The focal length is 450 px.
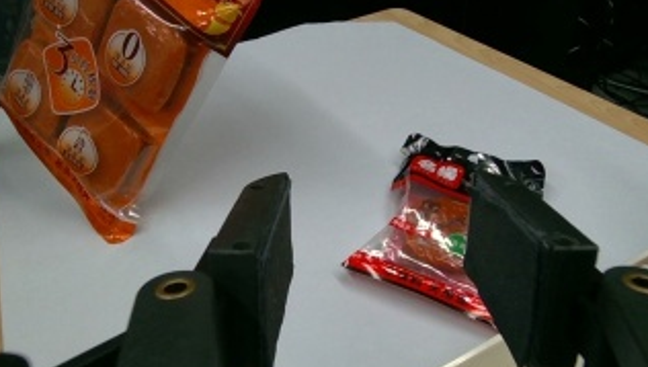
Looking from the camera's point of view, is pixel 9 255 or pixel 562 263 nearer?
pixel 562 263

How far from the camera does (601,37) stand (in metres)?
1.651

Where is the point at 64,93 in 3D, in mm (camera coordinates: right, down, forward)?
(-186, -65, 326)

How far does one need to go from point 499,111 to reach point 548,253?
0.407m

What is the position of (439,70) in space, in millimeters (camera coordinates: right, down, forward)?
(135, -131, 512)

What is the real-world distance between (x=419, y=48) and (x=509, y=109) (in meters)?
0.168

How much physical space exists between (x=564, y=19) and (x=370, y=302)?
155.3 cm

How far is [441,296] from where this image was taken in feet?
0.887

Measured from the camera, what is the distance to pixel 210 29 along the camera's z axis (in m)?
0.276

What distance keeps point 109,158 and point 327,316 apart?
18.9 cm

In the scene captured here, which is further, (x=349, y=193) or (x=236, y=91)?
(x=236, y=91)

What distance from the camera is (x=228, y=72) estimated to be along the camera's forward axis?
533 mm

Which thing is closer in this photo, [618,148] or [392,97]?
[618,148]

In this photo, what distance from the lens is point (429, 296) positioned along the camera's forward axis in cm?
27.3

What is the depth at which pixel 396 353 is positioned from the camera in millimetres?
257

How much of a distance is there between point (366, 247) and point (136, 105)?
7.17 inches

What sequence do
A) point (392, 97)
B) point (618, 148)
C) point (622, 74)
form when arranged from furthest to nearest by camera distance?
point (622, 74), point (392, 97), point (618, 148)

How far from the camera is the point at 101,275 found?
0.314 metres

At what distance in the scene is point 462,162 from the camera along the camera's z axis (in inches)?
14.39

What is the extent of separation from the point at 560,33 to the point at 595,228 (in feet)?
4.722

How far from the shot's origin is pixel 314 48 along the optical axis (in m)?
0.574

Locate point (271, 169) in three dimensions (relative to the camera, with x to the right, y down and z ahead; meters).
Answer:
(-0.045, -0.013, 0.392)

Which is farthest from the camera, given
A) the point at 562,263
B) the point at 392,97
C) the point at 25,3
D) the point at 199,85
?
the point at 392,97
